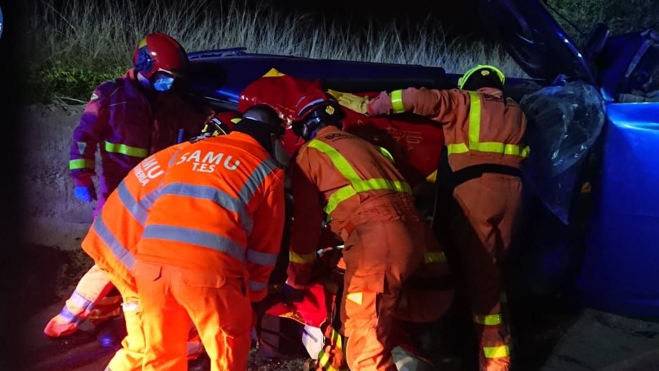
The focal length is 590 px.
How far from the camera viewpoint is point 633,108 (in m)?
3.82

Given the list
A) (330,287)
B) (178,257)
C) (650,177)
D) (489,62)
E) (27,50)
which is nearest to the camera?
(178,257)

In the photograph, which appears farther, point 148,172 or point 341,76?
point 341,76

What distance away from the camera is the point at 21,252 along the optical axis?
181 inches

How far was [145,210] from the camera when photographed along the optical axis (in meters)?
2.57

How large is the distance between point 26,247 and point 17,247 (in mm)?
75

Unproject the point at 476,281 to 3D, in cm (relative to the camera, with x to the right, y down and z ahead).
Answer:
(83, 54, 335)

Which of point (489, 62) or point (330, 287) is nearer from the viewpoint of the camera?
point (330, 287)

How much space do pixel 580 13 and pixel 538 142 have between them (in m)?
4.12

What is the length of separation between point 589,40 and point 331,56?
364 centimetres

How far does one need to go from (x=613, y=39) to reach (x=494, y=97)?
1.65 m

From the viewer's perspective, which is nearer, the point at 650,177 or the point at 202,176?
the point at 202,176

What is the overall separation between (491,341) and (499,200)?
801 millimetres

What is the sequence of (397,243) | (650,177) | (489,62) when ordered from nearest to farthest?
(397,243), (650,177), (489,62)

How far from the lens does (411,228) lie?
271 cm

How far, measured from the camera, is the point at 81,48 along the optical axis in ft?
19.2

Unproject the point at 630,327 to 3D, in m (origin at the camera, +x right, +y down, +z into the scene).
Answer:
(2.11, 1.00, 4.21)

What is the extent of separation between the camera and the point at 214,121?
299cm

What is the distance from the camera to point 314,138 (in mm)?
2914

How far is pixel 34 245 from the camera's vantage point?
4761 mm

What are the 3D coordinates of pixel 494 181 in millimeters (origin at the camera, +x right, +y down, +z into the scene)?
(904, -21, 3267)

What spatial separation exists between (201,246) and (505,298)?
78.1 inches

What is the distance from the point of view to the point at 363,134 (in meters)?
3.43
